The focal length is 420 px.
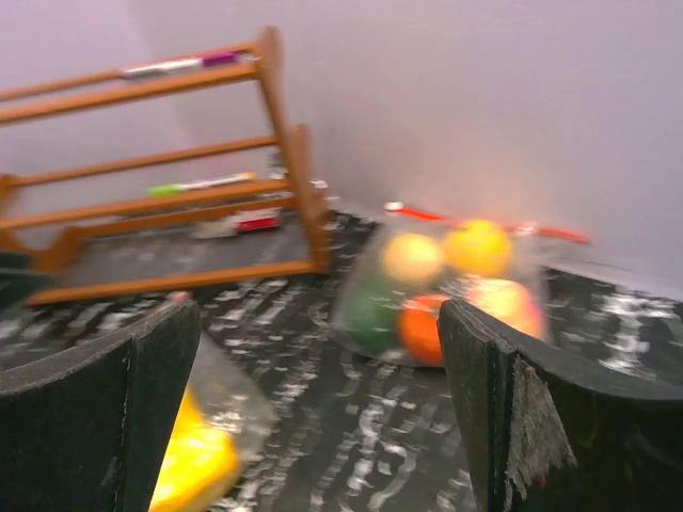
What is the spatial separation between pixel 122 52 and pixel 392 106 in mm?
545

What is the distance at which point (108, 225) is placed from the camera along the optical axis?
78.2 cm

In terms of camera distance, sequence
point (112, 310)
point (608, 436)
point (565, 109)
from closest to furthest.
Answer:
point (608, 436), point (565, 109), point (112, 310)

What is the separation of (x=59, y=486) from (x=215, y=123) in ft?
2.785

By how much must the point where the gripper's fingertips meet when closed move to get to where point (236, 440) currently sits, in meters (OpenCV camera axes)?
(-0.096, 0.161, 0.262)

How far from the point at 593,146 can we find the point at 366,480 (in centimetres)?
40.6

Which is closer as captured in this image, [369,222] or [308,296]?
[308,296]

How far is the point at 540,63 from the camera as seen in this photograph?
0.416m

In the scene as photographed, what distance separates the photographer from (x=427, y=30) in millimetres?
462

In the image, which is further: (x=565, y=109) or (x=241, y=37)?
(x=241, y=37)

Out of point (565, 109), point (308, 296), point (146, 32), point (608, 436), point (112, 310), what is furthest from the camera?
point (146, 32)

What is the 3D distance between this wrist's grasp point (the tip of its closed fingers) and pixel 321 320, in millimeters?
397

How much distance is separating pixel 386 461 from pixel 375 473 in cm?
1.5

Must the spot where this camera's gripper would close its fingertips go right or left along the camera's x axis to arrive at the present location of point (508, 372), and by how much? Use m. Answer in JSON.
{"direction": "right", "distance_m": 0.046}

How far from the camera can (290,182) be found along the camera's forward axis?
499 mm

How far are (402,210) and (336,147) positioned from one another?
14.4cm

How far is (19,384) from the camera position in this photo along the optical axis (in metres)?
0.072

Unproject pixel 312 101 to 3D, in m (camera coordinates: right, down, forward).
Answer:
(-0.045, -0.236, 0.626)

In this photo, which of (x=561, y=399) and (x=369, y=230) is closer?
(x=561, y=399)

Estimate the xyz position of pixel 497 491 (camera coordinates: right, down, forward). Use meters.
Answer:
(0.038, 0.056, 0.101)

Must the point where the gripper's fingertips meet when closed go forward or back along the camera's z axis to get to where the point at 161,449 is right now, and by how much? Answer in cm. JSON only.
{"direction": "back", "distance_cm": 3.4}

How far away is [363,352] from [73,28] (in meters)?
0.717

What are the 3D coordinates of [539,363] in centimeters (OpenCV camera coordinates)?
(4.0, 2.1, 8.5)

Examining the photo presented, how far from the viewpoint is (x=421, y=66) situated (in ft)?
1.613

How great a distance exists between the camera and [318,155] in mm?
687

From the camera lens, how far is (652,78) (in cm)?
37.1

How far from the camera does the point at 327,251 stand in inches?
23.61
